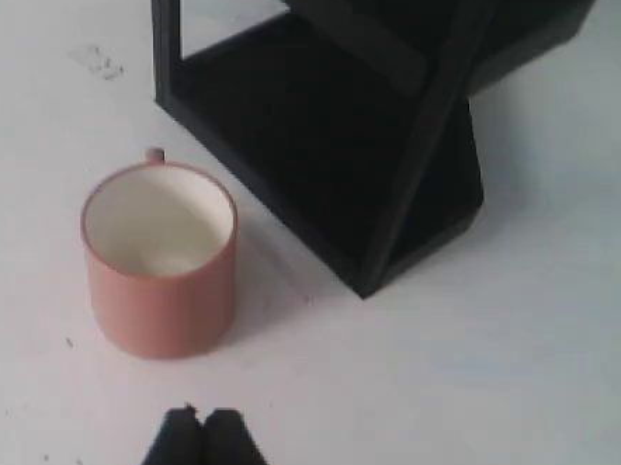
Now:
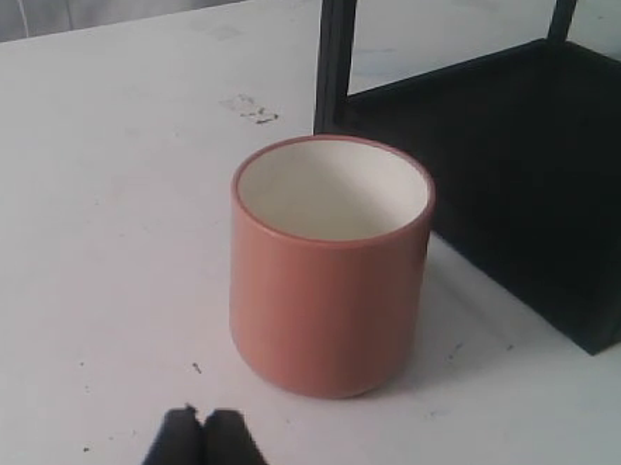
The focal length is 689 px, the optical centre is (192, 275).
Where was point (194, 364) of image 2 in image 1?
[67, 339]
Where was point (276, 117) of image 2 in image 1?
[121, 71]
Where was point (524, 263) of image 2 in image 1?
[317, 228]
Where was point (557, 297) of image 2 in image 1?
[338, 256]
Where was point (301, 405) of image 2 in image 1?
[155, 368]
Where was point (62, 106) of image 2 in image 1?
out of view
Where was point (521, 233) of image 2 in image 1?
[318, 198]
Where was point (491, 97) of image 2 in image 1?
[305, 44]
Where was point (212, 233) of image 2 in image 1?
[75, 211]
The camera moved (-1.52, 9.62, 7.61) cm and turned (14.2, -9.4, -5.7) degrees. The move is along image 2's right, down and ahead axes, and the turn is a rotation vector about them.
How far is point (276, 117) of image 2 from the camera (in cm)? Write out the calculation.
Same point in image 1: (121, 71)
Lens distortion: small
Corrected for the turn = (121, 71) rotated by (-14.2, 9.4, 5.7) degrees = (247, 247)
Parallax in y = 247 - 117 = 130 px
Pixels from centre = 247 - 275 = -28 px
Depth = (focal length * move down - pixels from centre * move ahead) / parallax = (689 * 9.62 - (-28) * 7.61) / 130 = (6628.18 - (-213.08)) / 130 = 6841.26 / 130 = 52.6 cm
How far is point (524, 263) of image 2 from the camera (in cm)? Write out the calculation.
Same point in image 1: (317, 228)
Lens distortion: small
Corrected for the turn = (317, 228) rotated by (-14.2, 9.4, 5.7) degrees = (438, 422)
Parallax in y = 422 - 263 = 159 px
Pixels from centre = 422 - 275 = 147 px
Depth = (focal length * move down - pixels from centre * move ahead) / parallax = (689 * 9.62 - 147 * 7.61) / 159 = (6628.18 - 1118.67) / 159 = 5509.51 / 159 = 34.7 cm
